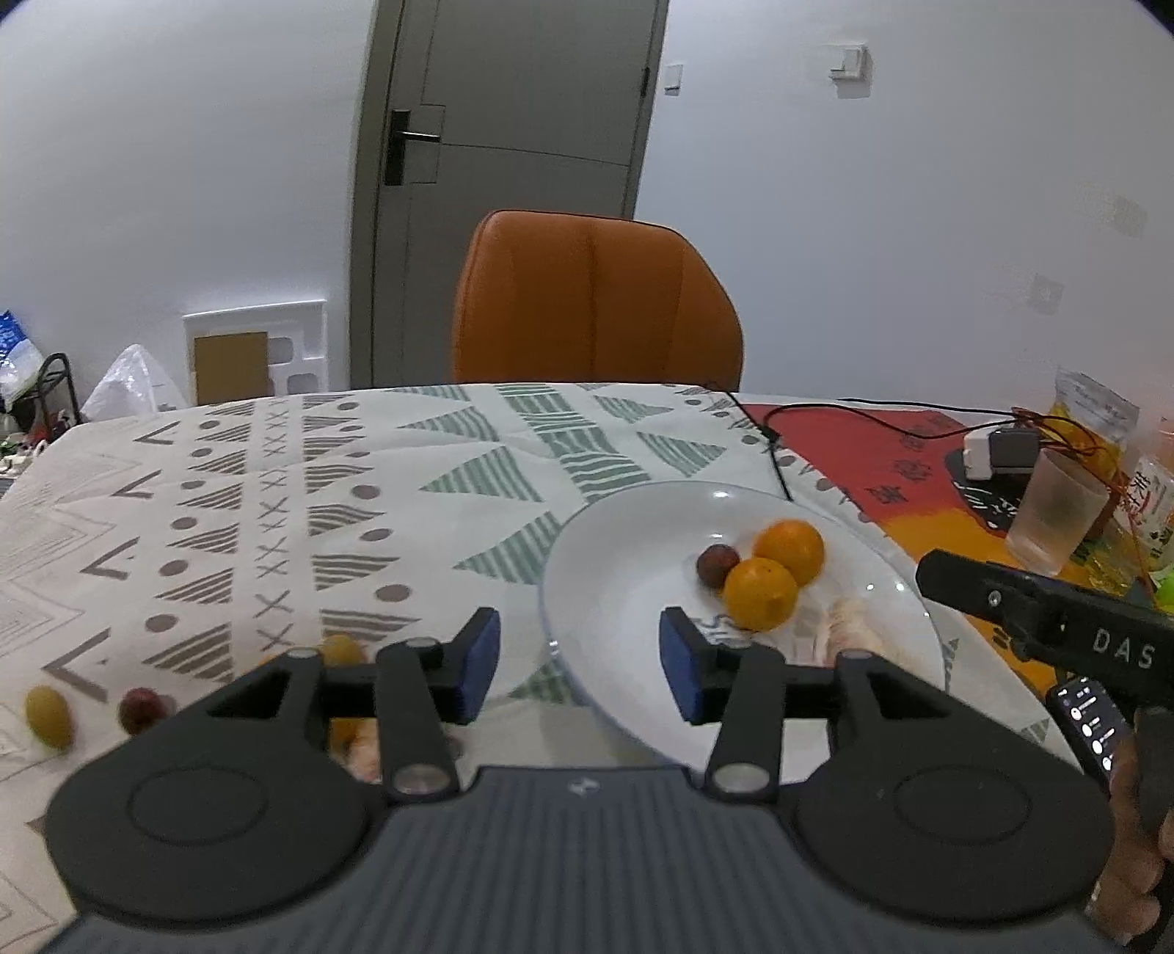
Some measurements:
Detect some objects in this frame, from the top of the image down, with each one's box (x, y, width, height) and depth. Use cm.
1. gray door: [372, 0, 286, 386], 133.1 cm
2. white light switch: [830, 45, 39, 36], 73.4 cm
3. white light switch: [663, 63, 20, 32], 130.0 cm
4. brown leather chair: [453, 211, 290, 179], 72.2 cm
5. white plastic bag: [81, 344, 109, 77], 109.6 cm
6. white power adapter: [963, 424, 77, 57], 50.2 cm
7. white plate: [539, 481, 405, 300], 27.8 cm
8. orange fruit: [753, 520, 72, 66], 27.8 cm
9. dark red fruit: [696, 544, 44, 46], 28.3 cm
10. orange fruit: [722, 557, 76, 75], 25.8 cm
11. yellow-green fruit: [319, 633, 48, 33], 20.6 cm
12. orange fruit: [319, 633, 48, 120], 20.5 cm

